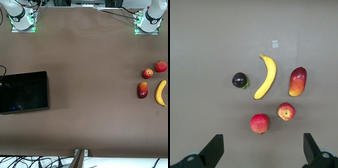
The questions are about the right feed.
Is the apple at [286, 111] beyond where the jaws end up after a 85 centimetres advance along their pointing direction? (Y/N) N
Along the line the hand is pointing, how far ahead of the fingertips does the banana at [268, 77] lie? [cm] Tell me briefly. Along the tool axis, the banana at [268, 77] sits beyond the tool tip by 39.0 centimetres.
Side of the apple at [286, 111] with respect to the end effector: left or right? Tell me briefly. Relative to my fingers, the apple at [286, 111] is on my right.
